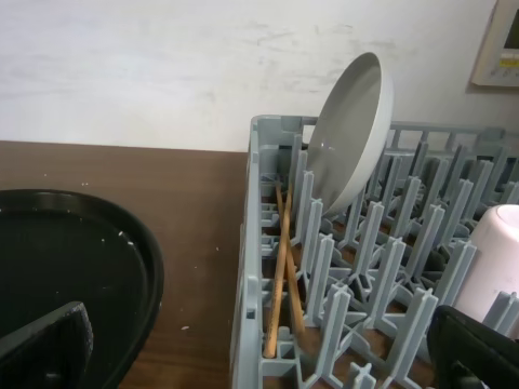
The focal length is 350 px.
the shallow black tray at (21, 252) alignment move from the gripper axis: Left by 0.244 m, then down by 0.135 m.
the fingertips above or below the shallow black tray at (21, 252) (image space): Below.
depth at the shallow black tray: 0.362 m.
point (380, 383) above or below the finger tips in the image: Below.
